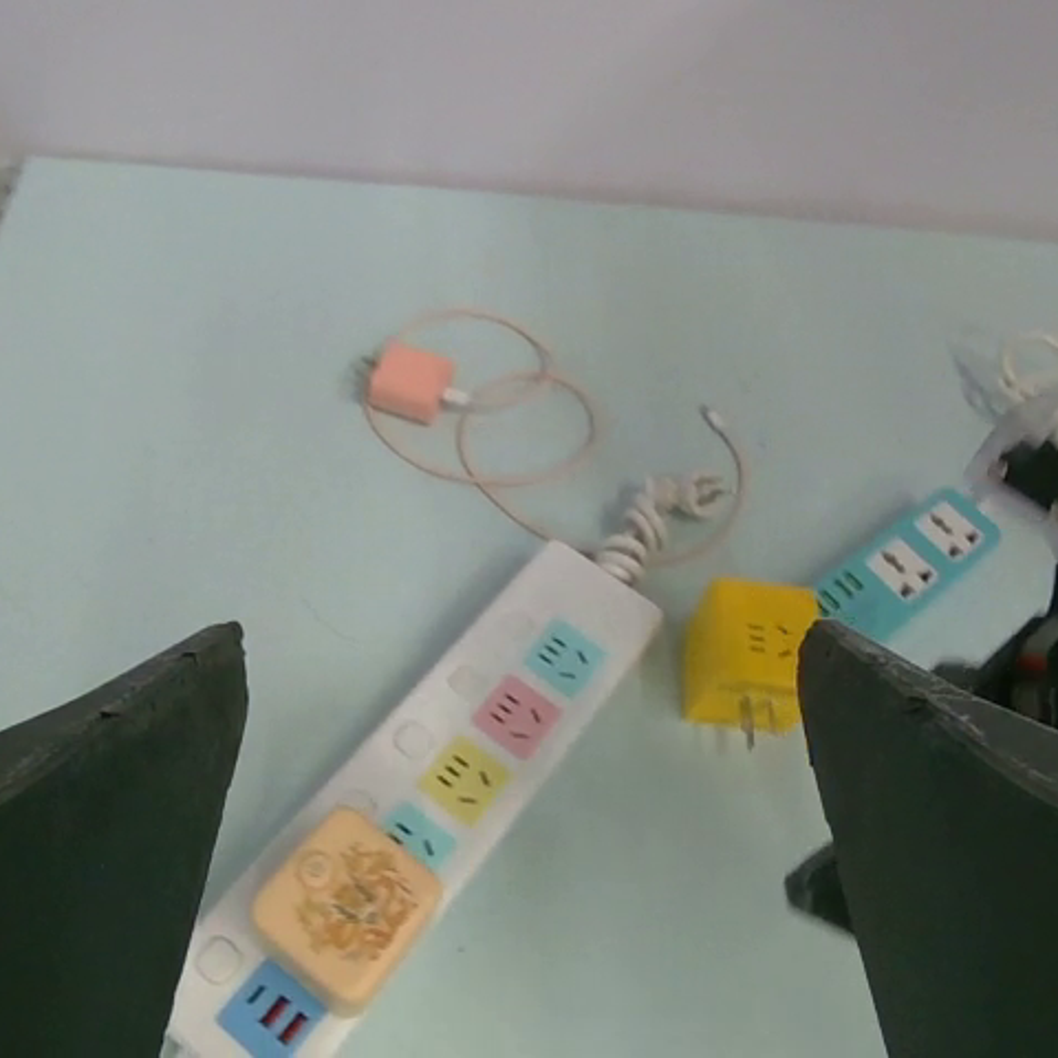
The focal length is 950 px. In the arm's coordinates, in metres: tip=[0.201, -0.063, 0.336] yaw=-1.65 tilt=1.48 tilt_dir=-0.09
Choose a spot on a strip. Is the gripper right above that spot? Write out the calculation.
Strip: pixel (521, 644)
Going straight down, the gripper lands at: (425, 1001)
Gap right in the picture ≈ 0.039 m
Gap up in the picture ≈ 0.166 m
Picture right, in the arm's axes = (cos(yaw), sin(yaw)) = (cos(-1.65), sin(-1.65)) = (-0.079, -0.997)
Picture up, in the arm's axes = (-sin(yaw), cos(yaw)) = (0.997, -0.079)
Move = gap right * picture right + gap up * picture up = 0.039 * (-0.079, -0.997) + 0.166 * (0.997, -0.079) = (0.162, -0.052) m
New position = tip + move = (0.201, -0.063) + (0.162, -0.052) = (0.363, -0.115) m
Distance to move = sqrt(0.162^2 + (-0.052)^2) = 0.170 m
Lined up (within 0.02 m)? 0.170 >= 0.02, so no
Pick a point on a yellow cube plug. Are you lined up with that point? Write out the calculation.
Yellow cube plug: pixel (750, 651)
Going straight down, the gripper lands at: (425, 1001)
Gap right in the picture ≈ 0.151 m
Gap up in the picture ≈ 0.154 m
Picture right, in the arm's axes = (cos(yaw), sin(yaw)) = (cos(-1.65), sin(-1.65)) = (-0.079, -0.997)
Picture up, in the arm's axes = (-sin(yaw), cos(yaw)) = (0.997, -0.079)
Move = gap right * picture right + gap up * picture up = 0.151 * (-0.079, -0.997) + 0.154 * (0.997, -0.079) = (0.142, -0.163) m
New position = tip + move = (0.201, -0.063) + (0.142, -0.163) = (0.343, -0.226) m
Distance to move = sqrt(0.142^2 + (-0.163)^2) = 0.216 m
Lined up (within 0.02 m)? 0.216 >= 0.02, so no
